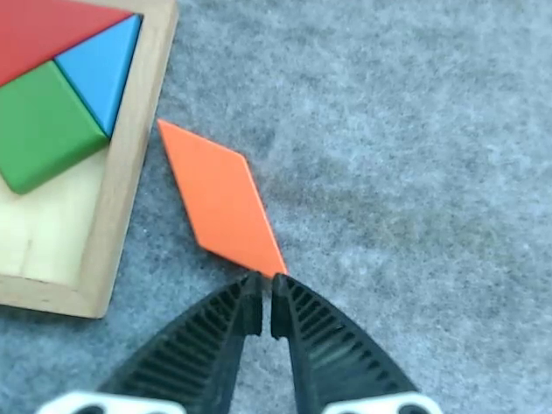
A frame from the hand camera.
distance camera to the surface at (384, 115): 6.2 inches
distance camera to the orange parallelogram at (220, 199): 5.3 inches
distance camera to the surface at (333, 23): 6.5 inches
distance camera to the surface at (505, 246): 5.9 inches
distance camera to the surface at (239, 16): 6.4 inches
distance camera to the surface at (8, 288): 5.1 inches
